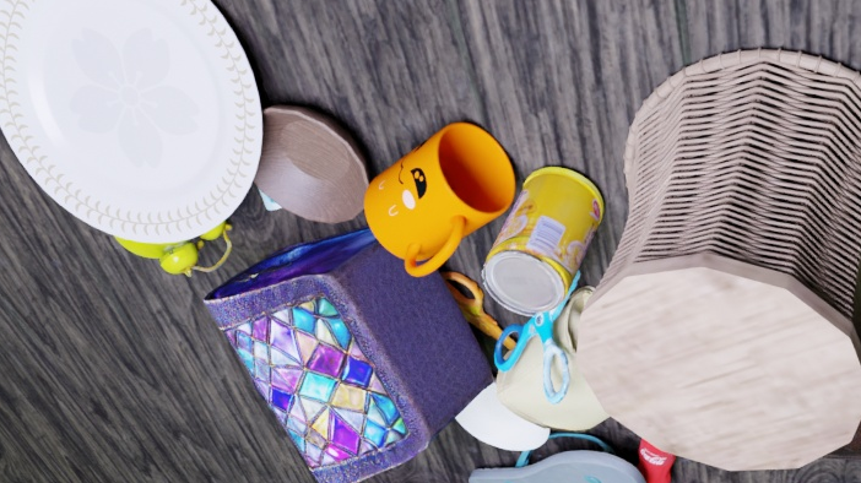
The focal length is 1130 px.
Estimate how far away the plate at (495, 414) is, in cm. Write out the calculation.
Opposite edges: (474, 397), (536, 449)
Physical size parallel to the image plane ≈ 8.0 cm
Size in the image = √((536 - 474)² + (449 - 397)²) = 81 px
Depth = focal length × physical size / size in the image = 1130 × 8.0 / 81 = 111.6 cm
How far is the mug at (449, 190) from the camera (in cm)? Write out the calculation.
Opposite edges: (381, 245), (499, 143)
Physical size parallel to the image plane ≈ 12.1 cm
Size in the image = √((499 - 381)² + (245 - 143)²) = 156 px
Depth = focal length × physical size / size in the image = 1130 × 12.1 / 156 = 87.6 cm
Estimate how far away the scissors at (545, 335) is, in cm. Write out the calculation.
Opposite edges: (573, 277), (560, 403)
Physical size parallel to the image plane ≈ 10.6 cm
Size in the image = √((573 - 560)² + (403 - 277)²) = 127 px
Depth = focal length × physical size / size in the image = 1130 × 10.6 / 127 = 94.3 cm
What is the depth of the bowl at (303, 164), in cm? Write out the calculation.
Opposite edges: (310, 108), (311, 221)
Physical size parallel to the image plane ≈ 9.3 cm
Size in the image = √((311 - 310)² + (221 - 108)²) = 113 px
Depth = focal length × physical size / size in the image = 1130 × 9.3 / 113 = 93.0 cm
